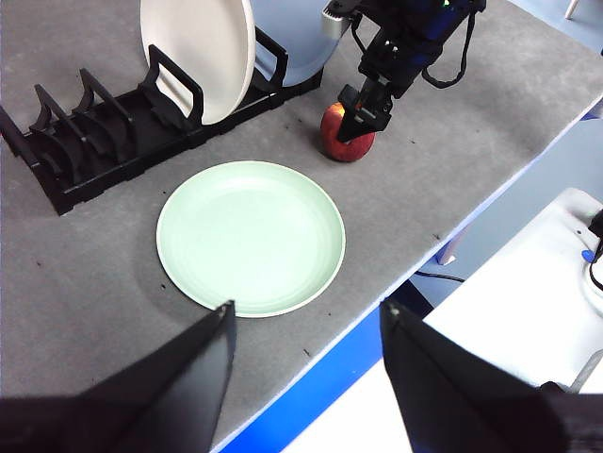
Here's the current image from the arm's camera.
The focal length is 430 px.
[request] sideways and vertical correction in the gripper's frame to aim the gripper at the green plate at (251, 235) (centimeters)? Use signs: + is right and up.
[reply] -6.4, -10.4
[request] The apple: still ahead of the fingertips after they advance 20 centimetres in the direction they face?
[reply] Yep
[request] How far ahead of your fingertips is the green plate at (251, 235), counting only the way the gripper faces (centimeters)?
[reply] 32.9
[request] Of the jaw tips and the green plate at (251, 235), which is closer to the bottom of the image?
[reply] The jaw tips
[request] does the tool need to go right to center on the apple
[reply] Yep
